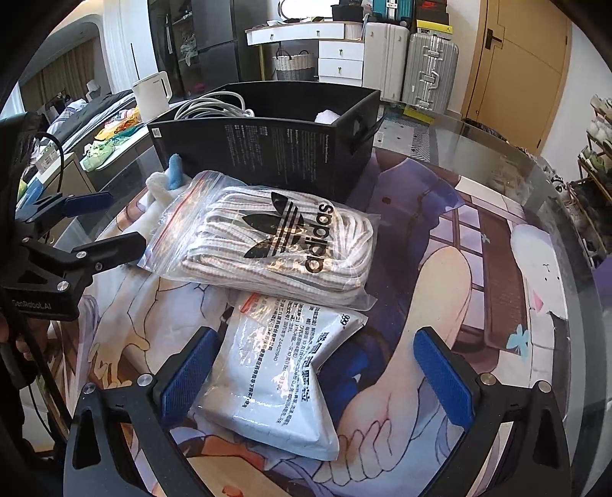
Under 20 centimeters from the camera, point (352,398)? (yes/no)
yes
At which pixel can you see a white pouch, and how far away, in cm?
(275,382), 9.5 centimeters
